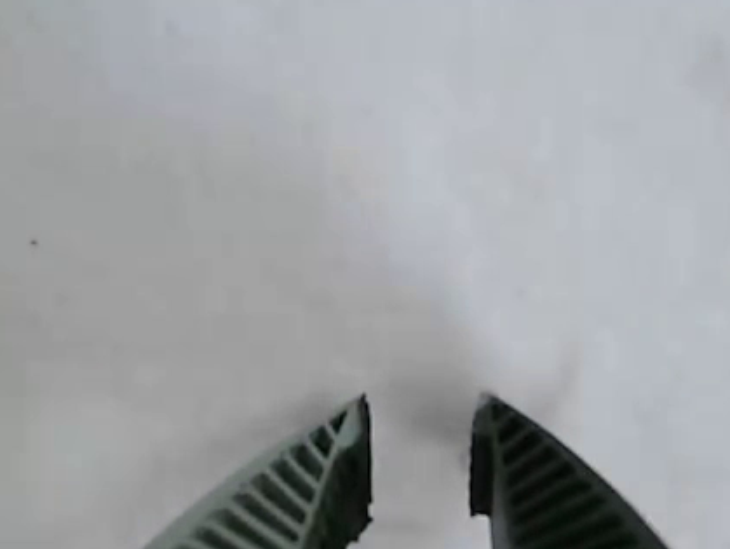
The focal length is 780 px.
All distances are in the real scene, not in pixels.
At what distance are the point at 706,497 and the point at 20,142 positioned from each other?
125 mm

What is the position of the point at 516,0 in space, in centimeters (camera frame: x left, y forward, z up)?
(-2.3, 11.8, 4.1)

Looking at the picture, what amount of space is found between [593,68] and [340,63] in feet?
0.13

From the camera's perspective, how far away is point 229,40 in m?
0.12

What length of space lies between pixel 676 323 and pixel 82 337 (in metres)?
0.10

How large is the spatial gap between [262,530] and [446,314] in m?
0.05

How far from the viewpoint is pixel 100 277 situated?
13.1 centimetres

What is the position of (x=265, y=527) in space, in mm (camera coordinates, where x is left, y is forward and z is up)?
(12, 97, -31)

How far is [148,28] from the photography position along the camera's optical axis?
12.4cm

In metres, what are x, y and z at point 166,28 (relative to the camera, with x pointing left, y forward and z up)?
(0.030, 0.124, 0.038)

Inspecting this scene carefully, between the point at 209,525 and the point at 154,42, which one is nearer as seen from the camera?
the point at 209,525

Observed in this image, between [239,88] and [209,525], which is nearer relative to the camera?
[209,525]

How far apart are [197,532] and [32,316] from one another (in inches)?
2.20

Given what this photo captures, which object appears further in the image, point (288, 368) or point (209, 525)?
point (288, 368)

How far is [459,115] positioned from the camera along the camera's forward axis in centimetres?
12.1

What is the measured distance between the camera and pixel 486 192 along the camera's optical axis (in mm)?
123

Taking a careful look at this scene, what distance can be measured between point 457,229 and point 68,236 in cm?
6.2

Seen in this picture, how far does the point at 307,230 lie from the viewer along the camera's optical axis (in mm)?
126

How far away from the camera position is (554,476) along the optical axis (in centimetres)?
10.4

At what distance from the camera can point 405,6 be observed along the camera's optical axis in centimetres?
12.0

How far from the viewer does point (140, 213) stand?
129 mm
